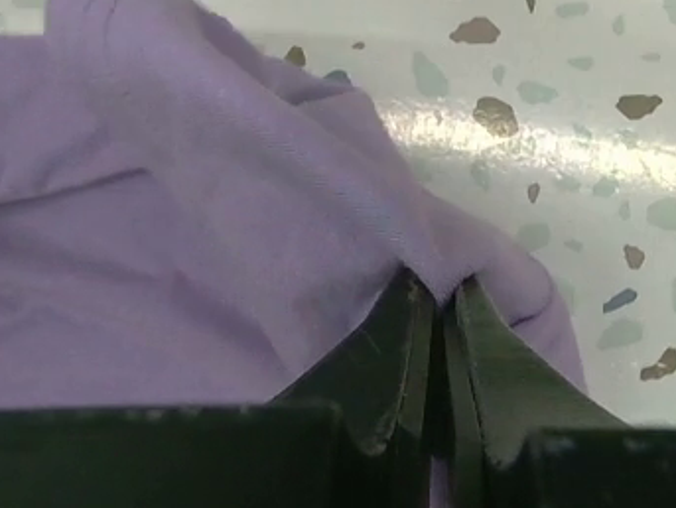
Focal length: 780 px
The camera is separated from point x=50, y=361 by 341 millimetres.
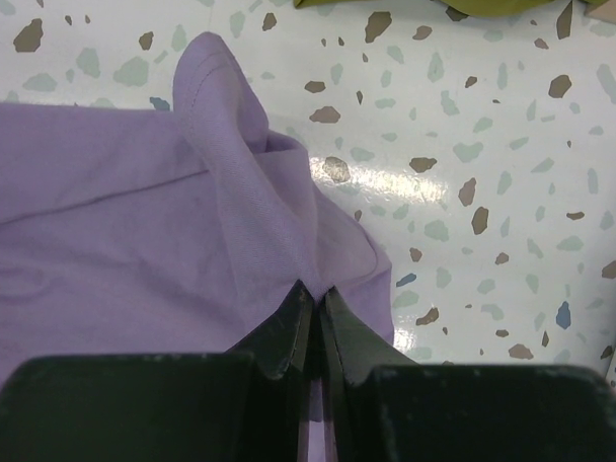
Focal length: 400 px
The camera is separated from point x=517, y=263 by 295 millimetres.
